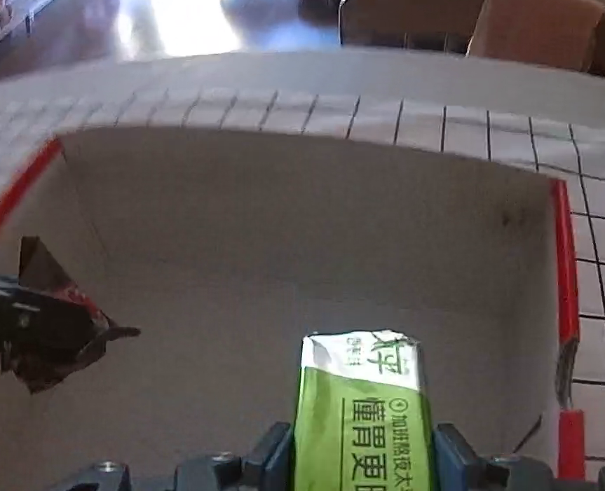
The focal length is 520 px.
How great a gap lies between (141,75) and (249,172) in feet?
1.113

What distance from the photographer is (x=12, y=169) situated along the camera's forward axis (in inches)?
18.15

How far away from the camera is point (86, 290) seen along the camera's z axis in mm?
311

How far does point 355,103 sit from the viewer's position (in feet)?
1.528

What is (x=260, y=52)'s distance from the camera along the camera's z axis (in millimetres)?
552

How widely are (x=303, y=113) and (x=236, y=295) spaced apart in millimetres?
205

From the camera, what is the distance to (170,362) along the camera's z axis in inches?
11.65

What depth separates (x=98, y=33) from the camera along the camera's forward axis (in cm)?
270.5

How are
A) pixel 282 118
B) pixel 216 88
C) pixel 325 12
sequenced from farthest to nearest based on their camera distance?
pixel 325 12 > pixel 216 88 > pixel 282 118

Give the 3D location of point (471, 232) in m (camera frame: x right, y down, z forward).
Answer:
(0.091, -0.008, 0.273)

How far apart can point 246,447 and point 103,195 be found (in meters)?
0.175

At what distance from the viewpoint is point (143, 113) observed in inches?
19.34

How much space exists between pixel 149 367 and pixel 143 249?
0.091m

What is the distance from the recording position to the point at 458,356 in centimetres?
28.1

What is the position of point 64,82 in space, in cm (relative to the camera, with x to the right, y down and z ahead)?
(-29.1, -20.4, 57.0)

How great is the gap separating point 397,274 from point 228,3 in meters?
2.835

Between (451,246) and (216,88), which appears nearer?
(451,246)

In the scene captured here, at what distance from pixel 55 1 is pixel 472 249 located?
12.614 ft

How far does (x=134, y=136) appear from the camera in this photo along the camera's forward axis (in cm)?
28.9

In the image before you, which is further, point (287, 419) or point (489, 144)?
point (489, 144)

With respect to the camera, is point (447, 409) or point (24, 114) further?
point (24, 114)

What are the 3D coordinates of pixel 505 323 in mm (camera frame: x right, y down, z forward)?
(119, 44, 290)

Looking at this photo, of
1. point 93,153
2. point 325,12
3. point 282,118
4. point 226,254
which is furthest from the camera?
point 325,12
